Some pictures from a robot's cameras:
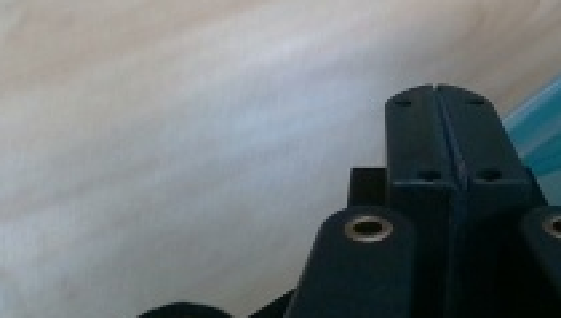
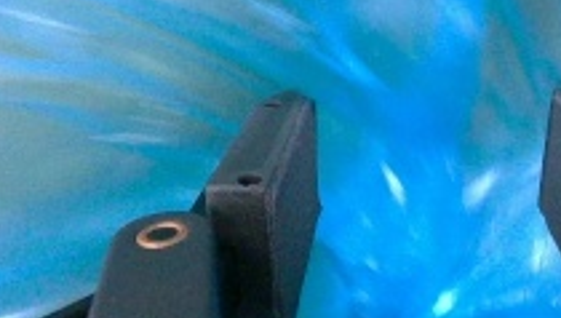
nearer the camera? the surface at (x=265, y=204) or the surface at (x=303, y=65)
surface at (x=265, y=204)
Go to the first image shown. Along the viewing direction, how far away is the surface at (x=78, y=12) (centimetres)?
21.5
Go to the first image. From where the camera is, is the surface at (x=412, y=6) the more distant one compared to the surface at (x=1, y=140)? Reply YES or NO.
YES
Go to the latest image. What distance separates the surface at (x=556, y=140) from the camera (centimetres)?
10.3
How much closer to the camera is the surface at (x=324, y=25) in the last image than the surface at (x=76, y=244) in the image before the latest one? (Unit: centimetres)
4.6
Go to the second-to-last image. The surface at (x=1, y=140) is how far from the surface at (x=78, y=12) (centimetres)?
5.4
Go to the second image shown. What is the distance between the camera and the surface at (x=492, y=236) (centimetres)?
14.8
